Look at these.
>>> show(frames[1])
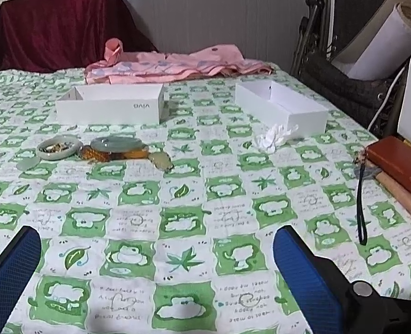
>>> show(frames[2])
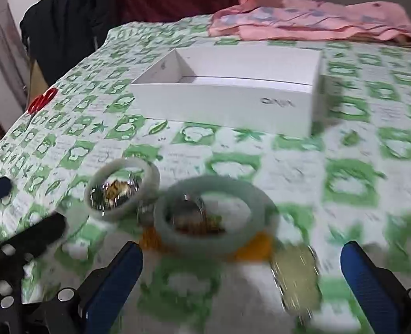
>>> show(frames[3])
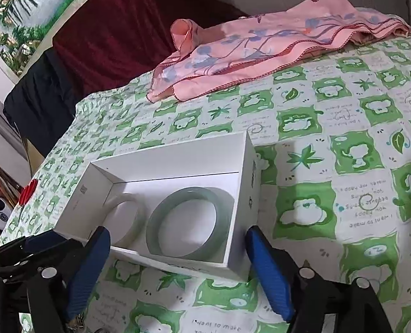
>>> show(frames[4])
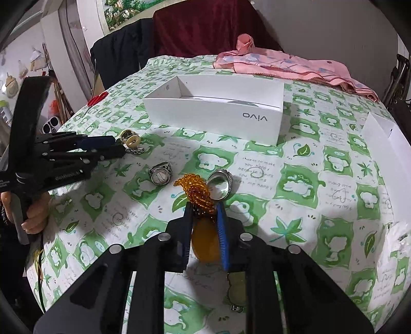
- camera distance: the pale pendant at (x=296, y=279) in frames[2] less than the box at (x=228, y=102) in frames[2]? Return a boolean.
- True
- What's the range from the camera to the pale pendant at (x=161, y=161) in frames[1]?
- 36.5 centimeters
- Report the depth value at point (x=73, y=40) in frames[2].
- 80.0 centimeters
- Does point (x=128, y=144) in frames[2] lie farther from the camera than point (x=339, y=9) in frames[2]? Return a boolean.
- False
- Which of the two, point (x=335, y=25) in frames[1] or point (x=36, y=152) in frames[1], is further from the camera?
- Point (x=335, y=25) in frames[1]
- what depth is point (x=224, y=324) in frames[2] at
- 11.4 centimeters
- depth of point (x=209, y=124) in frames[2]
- 23.6 centimeters
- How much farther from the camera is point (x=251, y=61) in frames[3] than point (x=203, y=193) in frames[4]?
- 16.3 centimeters
